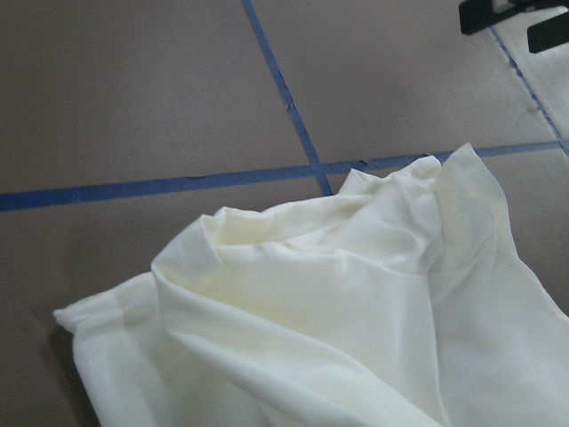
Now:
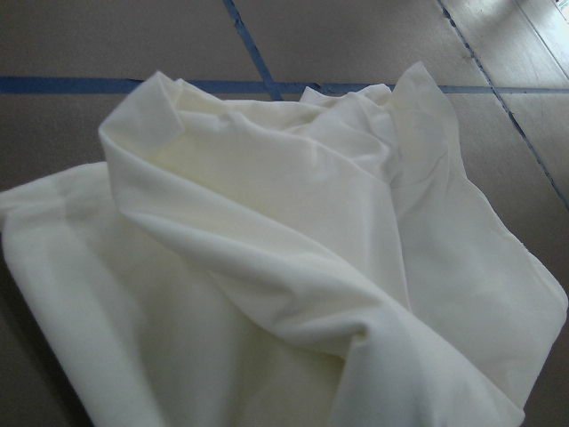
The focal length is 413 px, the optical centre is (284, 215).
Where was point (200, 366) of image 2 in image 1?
out of view
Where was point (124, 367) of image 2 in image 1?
out of view
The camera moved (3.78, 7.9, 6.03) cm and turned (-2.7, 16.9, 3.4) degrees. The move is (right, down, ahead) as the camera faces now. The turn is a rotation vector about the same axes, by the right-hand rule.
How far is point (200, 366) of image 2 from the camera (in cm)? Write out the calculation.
In image 1: out of view, so can't triangulate
Depth: about 17.8 cm
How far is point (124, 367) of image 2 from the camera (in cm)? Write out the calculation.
In image 1: out of view, so can't triangulate
Depth: about 16.7 cm
